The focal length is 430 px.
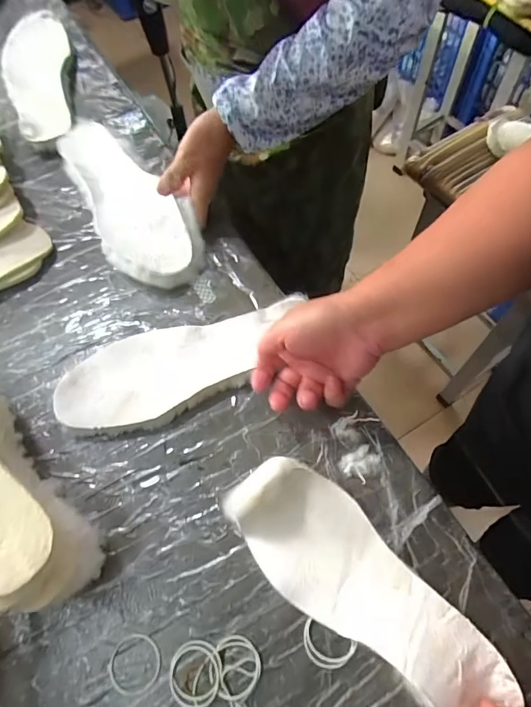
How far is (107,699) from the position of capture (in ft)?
1.073

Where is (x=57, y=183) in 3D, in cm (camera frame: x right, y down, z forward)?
(-26.2, -21.2, 57.7)

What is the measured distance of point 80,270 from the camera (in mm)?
522

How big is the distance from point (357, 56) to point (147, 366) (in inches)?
14.53

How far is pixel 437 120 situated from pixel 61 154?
4.836 ft

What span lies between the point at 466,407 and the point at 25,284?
3.647 feet

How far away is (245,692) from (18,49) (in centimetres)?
84.5

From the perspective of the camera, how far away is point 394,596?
0.329m

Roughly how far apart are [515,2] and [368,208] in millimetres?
610

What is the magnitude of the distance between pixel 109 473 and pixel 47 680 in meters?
0.166

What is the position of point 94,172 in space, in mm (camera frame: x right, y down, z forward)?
(-204, -215, 546)

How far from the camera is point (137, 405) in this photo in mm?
421

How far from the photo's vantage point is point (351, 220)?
2.455ft

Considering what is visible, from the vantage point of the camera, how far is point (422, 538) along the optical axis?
362 mm

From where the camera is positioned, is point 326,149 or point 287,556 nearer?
point 287,556

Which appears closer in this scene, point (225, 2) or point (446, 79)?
point (225, 2)

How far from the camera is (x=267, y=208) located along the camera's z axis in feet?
2.477

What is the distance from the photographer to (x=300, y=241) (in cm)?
74.3

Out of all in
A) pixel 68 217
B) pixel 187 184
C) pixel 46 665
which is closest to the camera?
pixel 46 665

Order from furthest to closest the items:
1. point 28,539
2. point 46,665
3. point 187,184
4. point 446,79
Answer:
point 446,79 → point 187,184 → point 46,665 → point 28,539

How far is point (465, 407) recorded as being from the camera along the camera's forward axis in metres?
1.202

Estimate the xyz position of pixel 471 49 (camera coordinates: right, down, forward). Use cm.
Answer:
(65.3, -95.4, 141.1)

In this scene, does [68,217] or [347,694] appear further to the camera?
[68,217]
